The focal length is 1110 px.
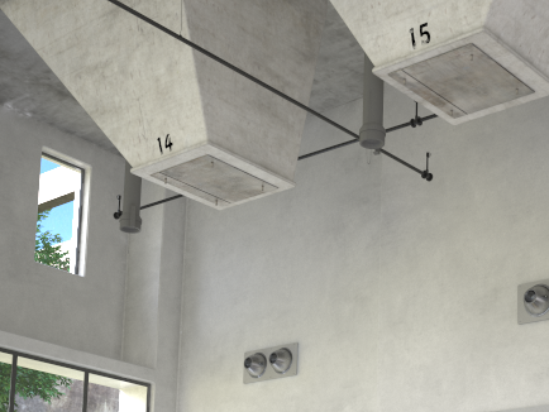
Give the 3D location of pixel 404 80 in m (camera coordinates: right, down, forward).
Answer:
(1.09, -1.03, 9.71)

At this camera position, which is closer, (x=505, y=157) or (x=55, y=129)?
(x=505, y=157)

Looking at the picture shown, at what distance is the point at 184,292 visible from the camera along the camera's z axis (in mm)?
17287

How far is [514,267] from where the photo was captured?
12.6 m

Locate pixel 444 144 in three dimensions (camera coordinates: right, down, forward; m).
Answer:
(2.07, -0.74, 13.94)

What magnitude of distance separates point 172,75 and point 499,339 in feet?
14.9

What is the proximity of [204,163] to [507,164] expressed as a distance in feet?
12.8

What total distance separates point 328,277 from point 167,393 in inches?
127

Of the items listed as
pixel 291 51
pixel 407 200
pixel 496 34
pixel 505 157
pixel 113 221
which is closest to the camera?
pixel 496 34

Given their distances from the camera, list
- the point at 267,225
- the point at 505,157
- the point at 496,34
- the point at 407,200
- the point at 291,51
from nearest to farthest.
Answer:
1. the point at 496,34
2. the point at 291,51
3. the point at 505,157
4. the point at 407,200
5. the point at 267,225

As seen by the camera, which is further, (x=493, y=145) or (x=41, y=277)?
(x=41, y=277)

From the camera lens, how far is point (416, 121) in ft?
40.6

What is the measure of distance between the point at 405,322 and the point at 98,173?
20.5 feet

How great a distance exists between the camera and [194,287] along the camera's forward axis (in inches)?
675

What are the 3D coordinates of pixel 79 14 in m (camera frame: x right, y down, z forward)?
(-1.91, -1.82, 12.05)

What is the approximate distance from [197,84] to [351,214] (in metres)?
4.85

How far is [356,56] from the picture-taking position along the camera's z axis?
14.9 metres

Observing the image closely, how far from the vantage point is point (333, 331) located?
14.9 metres

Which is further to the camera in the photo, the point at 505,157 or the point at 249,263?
the point at 249,263

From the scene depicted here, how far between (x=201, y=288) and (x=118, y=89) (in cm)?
583

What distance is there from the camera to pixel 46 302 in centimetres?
1642

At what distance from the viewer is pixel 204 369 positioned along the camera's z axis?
54.0 ft

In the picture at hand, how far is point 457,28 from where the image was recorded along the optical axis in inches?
360
